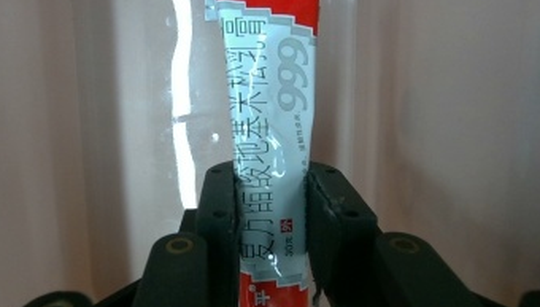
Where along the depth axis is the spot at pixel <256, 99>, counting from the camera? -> From where the picture was taken, the spot at pixel <256, 99> is about 9.3 centimeters away.
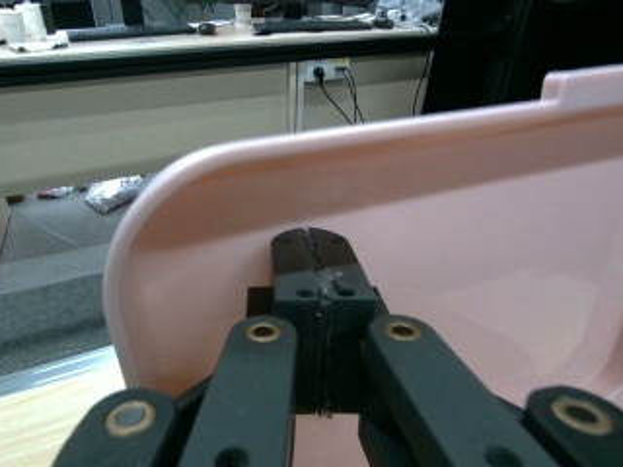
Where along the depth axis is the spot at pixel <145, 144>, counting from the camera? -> From where the picture was taken, the spot at pixel <145, 144> is about 135.5 centimeters away.
